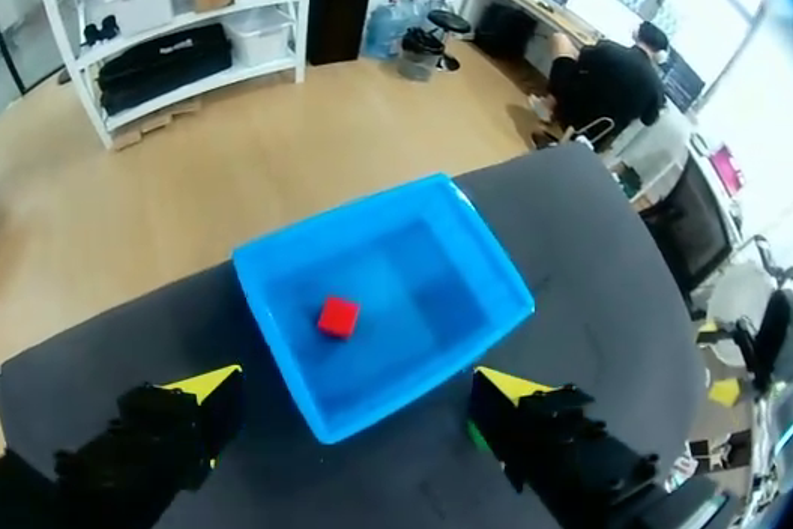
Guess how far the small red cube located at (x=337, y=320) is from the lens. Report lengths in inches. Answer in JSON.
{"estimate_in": 10.6}
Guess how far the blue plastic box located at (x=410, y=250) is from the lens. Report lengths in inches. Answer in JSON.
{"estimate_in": 13.6}
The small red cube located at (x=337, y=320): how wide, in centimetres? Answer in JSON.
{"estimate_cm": 3.1}
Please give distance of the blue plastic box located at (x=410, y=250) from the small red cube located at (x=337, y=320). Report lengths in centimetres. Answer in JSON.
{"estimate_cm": 12.4}
